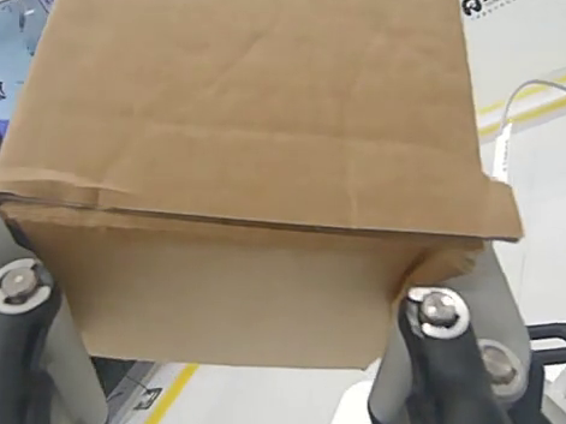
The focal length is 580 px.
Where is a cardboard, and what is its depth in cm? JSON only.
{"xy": [239, 145], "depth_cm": 9.4}
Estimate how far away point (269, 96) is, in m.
0.099
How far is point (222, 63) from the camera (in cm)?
10.2
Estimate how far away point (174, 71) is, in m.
0.101
